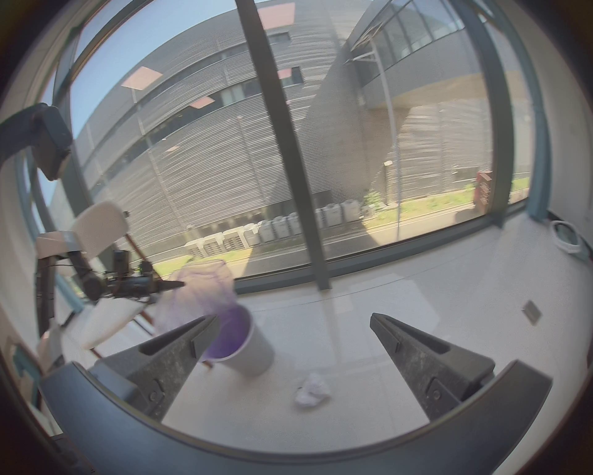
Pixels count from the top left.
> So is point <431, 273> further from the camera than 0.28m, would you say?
yes
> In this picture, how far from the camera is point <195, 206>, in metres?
0.737m
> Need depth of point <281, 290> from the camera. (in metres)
0.856m
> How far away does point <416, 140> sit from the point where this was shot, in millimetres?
589mm
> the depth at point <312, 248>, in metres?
0.651m
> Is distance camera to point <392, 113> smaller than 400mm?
no
